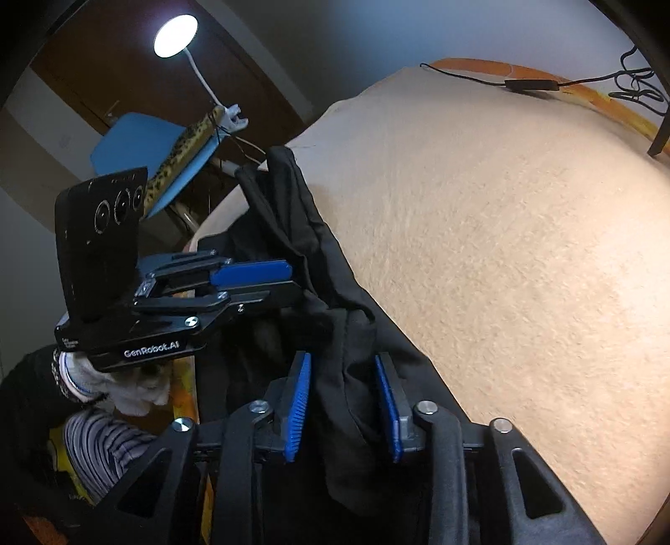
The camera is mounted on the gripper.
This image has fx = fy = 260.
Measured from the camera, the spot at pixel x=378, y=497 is 8 centimeters away.
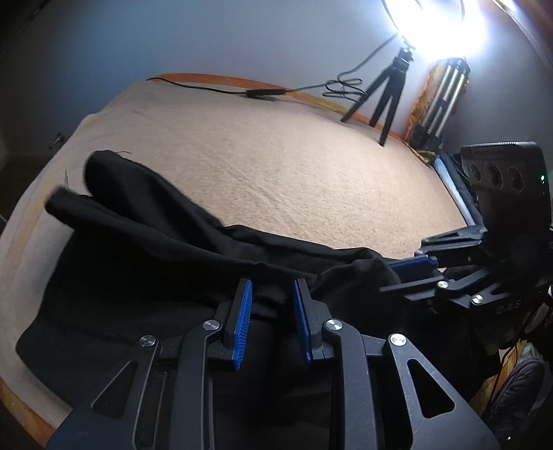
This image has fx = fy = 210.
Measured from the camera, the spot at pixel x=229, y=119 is 25 centimeters away.
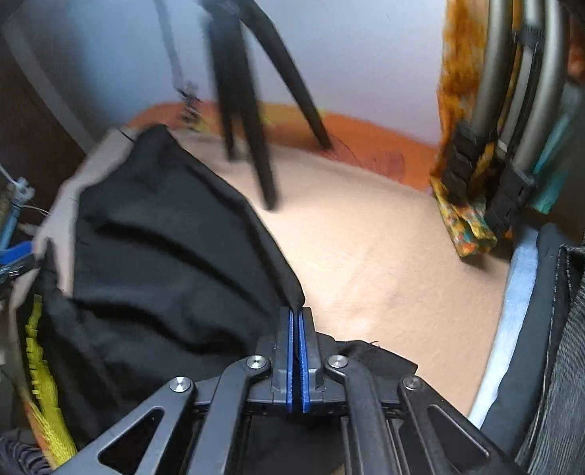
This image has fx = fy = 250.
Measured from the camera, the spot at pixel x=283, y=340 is 9 centimeters away.
